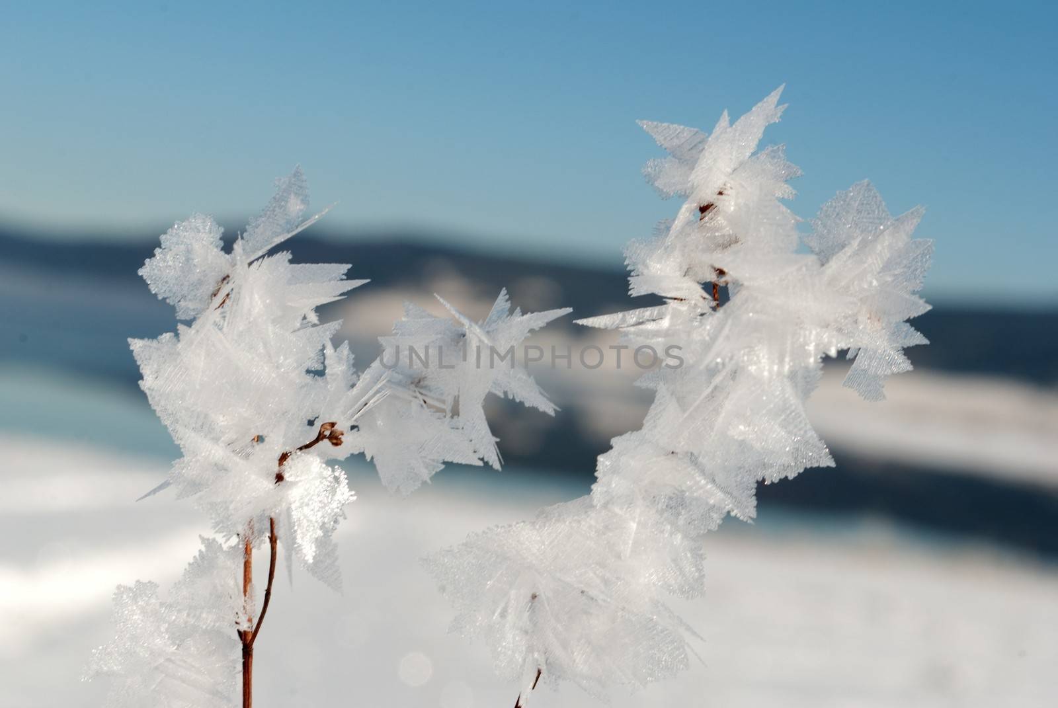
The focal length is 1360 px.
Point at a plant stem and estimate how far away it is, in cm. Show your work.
Pixel: (271, 570)
Endpoints: (223, 303), (243, 706)
Apparent size = sqrt((243 - 223)**2 + (706 - 303)**2) = 403 px
True size ~ 7.5 cm
Depth = focal length * true size / apparent size = 1360 * 7.5 / 403 = 25.3 cm
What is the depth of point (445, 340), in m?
0.250
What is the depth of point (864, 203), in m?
0.236
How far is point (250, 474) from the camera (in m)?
0.238
